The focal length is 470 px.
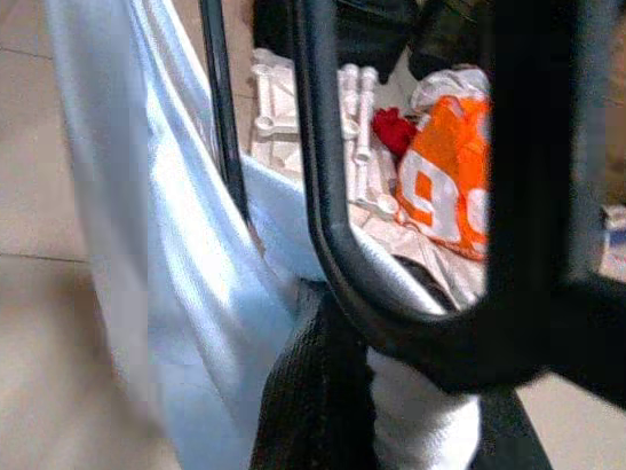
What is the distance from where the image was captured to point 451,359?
0.060 m

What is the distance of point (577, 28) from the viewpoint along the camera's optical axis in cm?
4.6

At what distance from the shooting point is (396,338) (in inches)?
2.65

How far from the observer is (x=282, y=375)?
0.071 m

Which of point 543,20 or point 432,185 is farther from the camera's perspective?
point 432,185

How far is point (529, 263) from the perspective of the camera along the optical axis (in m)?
0.050

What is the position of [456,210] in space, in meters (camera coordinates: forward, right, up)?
(0.990, 0.311, 0.053)

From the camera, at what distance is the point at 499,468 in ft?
0.205

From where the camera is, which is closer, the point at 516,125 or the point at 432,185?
the point at 516,125

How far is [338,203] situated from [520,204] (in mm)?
29

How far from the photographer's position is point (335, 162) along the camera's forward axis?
7.2 centimetres

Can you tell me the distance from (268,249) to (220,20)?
7.2 cm

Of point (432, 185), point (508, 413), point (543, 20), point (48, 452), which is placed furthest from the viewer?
point (432, 185)

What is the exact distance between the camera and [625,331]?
0.047 meters

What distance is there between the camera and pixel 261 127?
1121mm

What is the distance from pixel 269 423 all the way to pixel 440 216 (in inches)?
39.74

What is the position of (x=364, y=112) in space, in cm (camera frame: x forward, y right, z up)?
(121.3, 13.7, 32.3)

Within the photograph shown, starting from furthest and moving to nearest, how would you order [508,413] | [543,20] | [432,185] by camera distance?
[432,185]
[508,413]
[543,20]

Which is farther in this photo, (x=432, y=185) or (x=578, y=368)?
(x=432, y=185)

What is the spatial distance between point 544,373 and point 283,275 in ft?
0.197

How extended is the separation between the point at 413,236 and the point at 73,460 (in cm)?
77.6

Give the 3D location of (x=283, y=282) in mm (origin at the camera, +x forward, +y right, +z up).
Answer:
(100, -6, -10)

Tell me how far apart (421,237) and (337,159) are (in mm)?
1032
